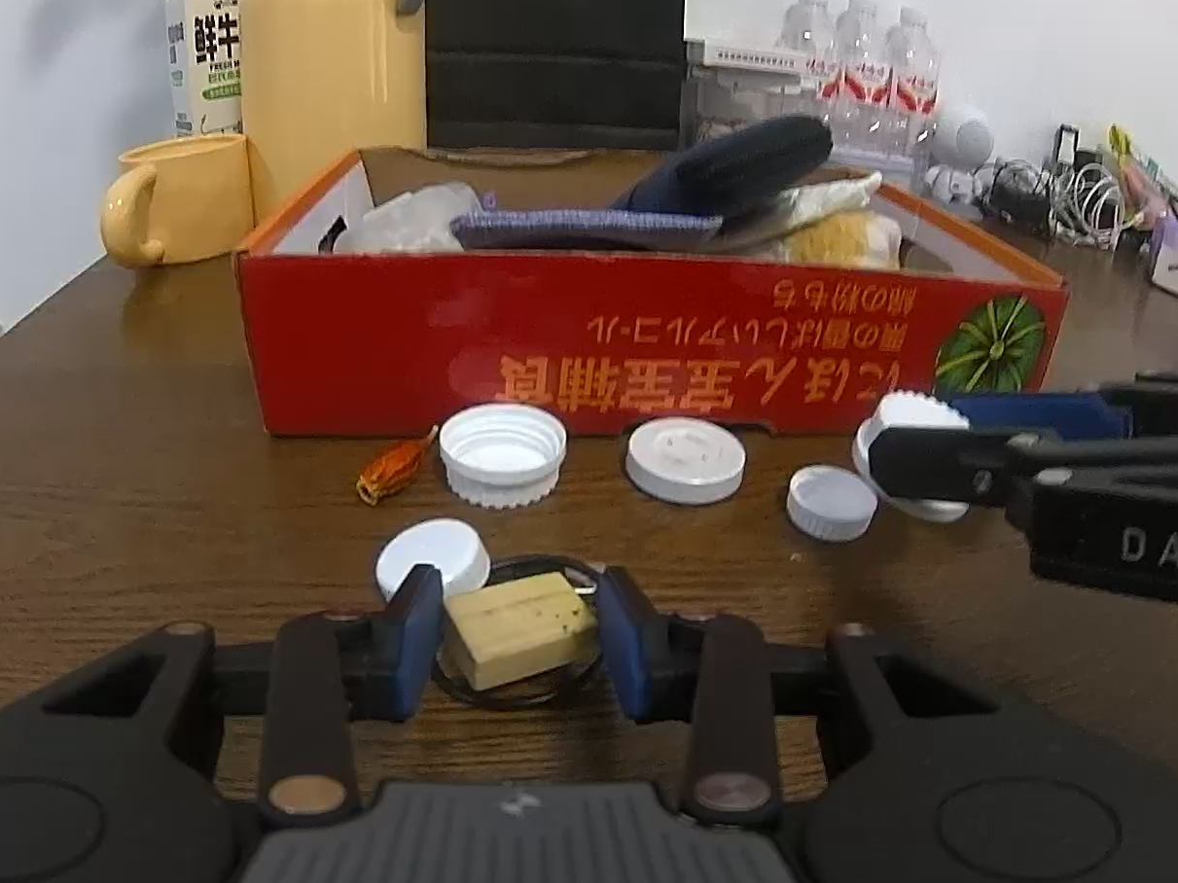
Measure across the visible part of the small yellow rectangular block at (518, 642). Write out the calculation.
True span ≈ 2.3 cm
Edge pixels: (501, 582), (528, 678)
Span in pixels = √((528 - 501)² + (678 - 582)²) = 100 px
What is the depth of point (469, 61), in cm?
57.9
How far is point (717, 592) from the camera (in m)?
0.195
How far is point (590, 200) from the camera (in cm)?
43.9
